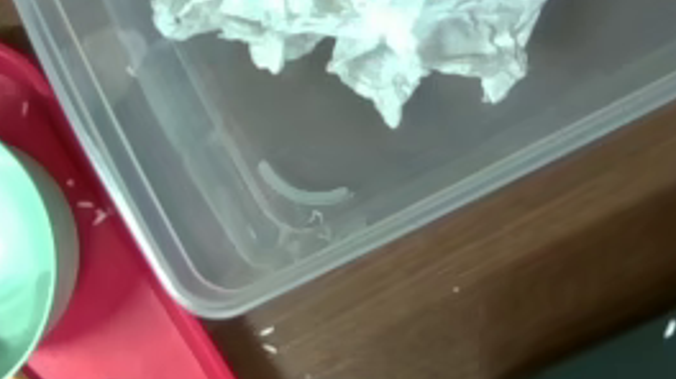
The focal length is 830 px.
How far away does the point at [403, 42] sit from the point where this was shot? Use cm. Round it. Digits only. 30
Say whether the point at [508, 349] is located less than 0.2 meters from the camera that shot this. no
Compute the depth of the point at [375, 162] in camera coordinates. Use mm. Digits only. 344
